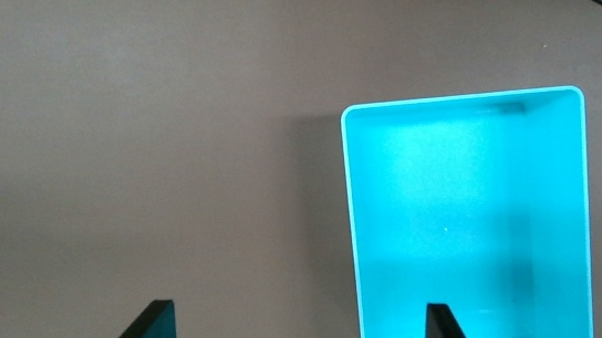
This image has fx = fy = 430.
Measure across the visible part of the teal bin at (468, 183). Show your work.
True size ≈ 25.4 cm
Edge pixels: (355, 262), (589, 240)
Size in pixels = √((589 − 355)² + (262 − 240)²) = 235 px
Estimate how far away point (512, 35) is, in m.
0.510
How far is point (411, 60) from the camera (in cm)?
50.6
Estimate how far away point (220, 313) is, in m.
0.517
